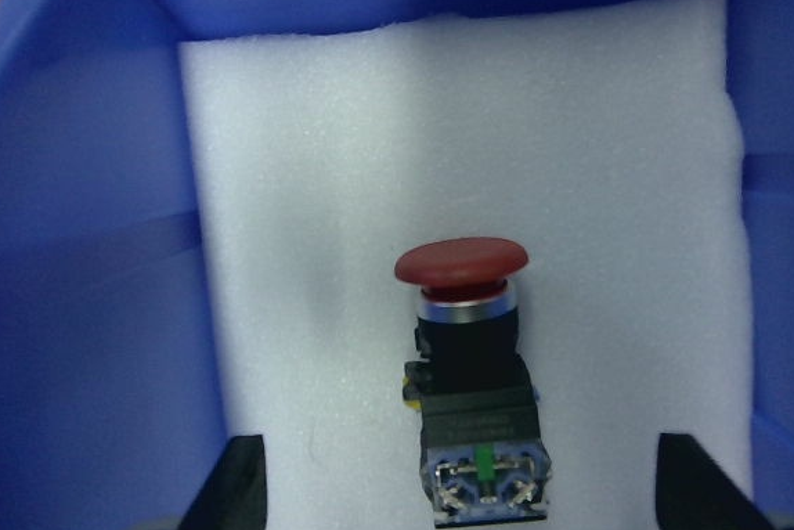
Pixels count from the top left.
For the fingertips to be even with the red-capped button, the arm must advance 1.4cm.
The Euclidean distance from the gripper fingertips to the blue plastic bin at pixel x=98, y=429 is 8.6cm.
